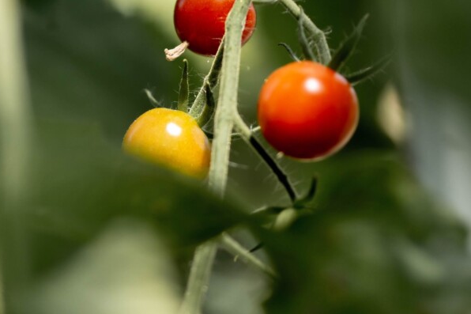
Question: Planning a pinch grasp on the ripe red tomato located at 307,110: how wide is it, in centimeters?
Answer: 2.8 cm

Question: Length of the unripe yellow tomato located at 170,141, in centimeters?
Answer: 2.3 cm

